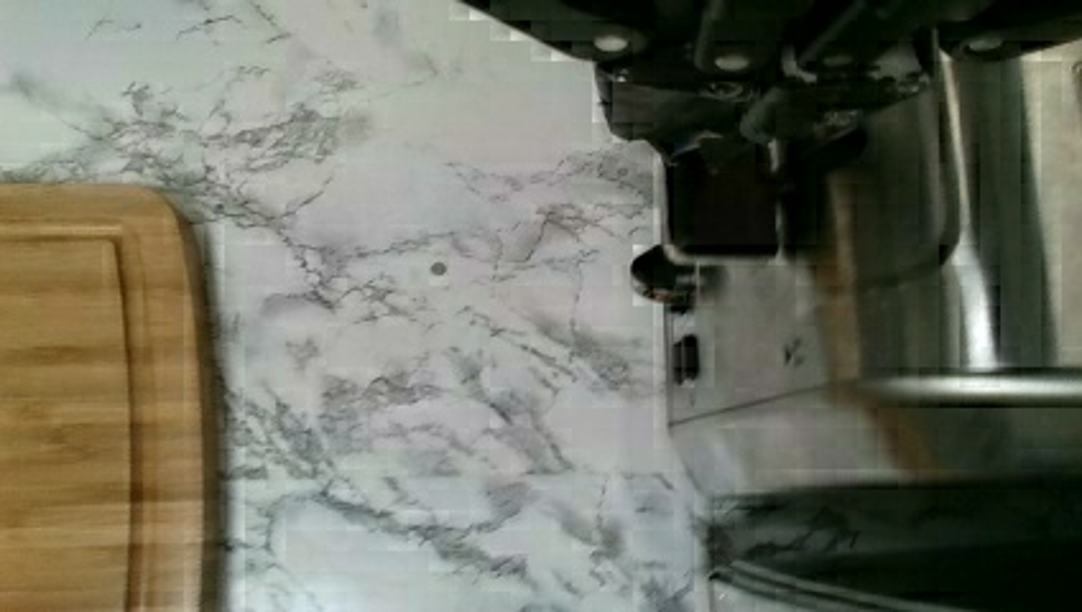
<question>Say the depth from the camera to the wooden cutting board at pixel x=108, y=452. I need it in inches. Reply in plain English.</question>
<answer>Somewhere near 11.3 in.</answer>
